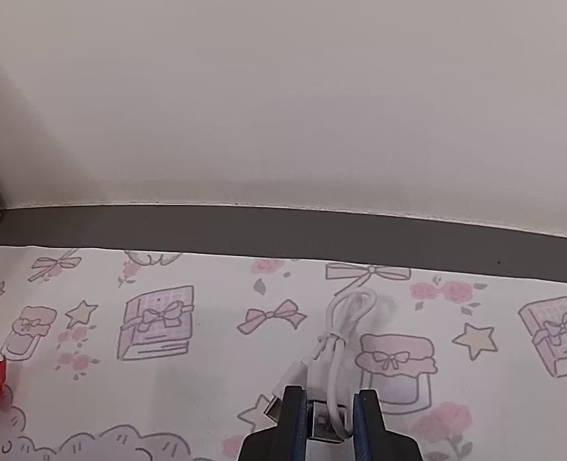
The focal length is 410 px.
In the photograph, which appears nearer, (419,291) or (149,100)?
(419,291)

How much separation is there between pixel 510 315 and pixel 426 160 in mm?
91

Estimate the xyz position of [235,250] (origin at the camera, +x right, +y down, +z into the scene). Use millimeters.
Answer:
(-26, 10, 216)

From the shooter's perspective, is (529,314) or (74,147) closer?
(529,314)

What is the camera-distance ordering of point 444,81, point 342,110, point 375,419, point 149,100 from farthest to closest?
point 149,100, point 342,110, point 444,81, point 375,419

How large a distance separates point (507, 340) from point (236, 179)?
171mm

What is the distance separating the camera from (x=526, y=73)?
0.520 ft

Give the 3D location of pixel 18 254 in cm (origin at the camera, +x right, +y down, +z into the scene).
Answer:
(-18.9, 0.9, 24.6)

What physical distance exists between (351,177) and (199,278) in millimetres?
98

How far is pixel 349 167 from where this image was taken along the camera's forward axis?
0.717 ft

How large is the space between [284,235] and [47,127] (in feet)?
0.611

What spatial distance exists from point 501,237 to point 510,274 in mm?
30

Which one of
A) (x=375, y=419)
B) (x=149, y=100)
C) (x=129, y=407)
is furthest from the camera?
(x=149, y=100)

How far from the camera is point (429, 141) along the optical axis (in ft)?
0.645

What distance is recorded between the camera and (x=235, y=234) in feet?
0.745

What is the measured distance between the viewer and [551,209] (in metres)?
0.196

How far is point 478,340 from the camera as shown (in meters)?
0.151

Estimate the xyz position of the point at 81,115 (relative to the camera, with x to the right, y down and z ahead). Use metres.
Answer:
(-0.132, -0.079, 0.236)

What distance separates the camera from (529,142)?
0.588 ft

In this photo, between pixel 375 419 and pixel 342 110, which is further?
pixel 342 110

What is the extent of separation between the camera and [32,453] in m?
0.129

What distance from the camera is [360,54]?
17.9 cm

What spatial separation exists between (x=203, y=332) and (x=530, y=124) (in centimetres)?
18.7
